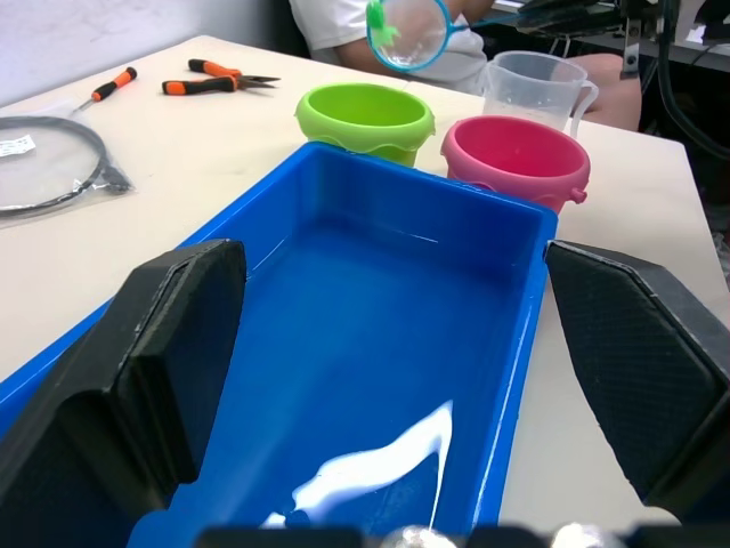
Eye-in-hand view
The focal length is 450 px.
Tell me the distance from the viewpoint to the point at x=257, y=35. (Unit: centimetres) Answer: I'd say 87.7 centimetres.
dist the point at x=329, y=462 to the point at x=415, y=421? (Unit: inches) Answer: Close to 2.0 inches.
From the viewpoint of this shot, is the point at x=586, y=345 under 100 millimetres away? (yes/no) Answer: Yes.
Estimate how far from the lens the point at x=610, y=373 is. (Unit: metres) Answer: About 0.074 metres.
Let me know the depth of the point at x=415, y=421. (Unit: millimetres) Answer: The camera is 233 millimetres from the point at x=415, y=421.
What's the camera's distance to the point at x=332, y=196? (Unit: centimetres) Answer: The depth is 34.5 centimetres.
